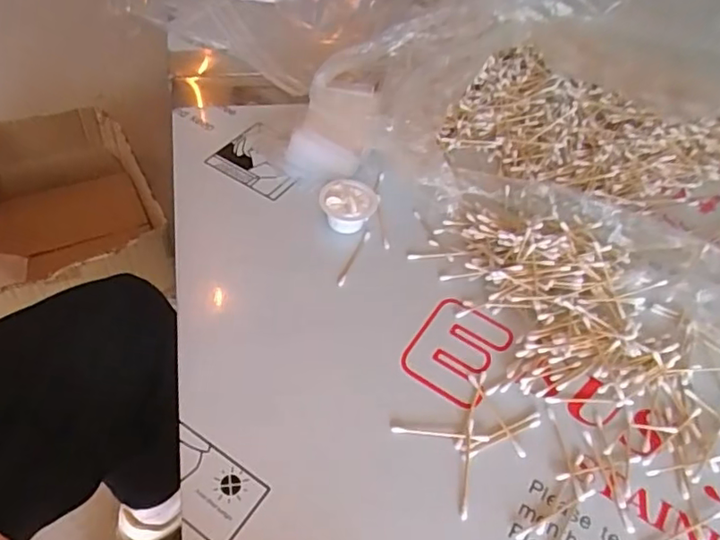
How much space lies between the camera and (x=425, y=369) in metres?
0.47

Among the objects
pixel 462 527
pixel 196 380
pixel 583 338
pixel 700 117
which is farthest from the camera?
pixel 700 117

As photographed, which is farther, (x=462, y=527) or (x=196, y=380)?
(x=196, y=380)

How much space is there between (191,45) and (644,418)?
25.29 inches

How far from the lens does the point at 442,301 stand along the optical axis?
1.677ft

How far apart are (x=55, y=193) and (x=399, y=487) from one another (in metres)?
1.01

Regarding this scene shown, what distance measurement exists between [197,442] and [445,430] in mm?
182

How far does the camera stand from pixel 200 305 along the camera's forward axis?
48.2 cm

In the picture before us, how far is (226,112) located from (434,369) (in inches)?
14.86

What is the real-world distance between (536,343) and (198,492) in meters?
0.28

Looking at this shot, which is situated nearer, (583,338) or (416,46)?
(583,338)

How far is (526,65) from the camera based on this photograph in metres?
0.74

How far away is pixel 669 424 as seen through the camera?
0.46m

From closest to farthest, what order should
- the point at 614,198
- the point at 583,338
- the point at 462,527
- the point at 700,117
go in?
the point at 462,527, the point at 583,338, the point at 614,198, the point at 700,117

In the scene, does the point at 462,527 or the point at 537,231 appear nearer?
the point at 462,527

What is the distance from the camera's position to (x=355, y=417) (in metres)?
0.43

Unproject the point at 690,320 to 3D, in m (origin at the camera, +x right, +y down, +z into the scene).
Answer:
(0.287, 0.044, 0.523)

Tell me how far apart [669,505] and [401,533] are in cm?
19.6

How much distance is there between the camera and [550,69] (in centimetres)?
75.2

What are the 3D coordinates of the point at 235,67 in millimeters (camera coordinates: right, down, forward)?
(-153, -249, 701)

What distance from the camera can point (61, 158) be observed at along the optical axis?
109.2 centimetres

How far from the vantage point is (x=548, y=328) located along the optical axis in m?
0.49

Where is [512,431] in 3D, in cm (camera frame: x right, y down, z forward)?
(11.3, 12.1, 43.9)
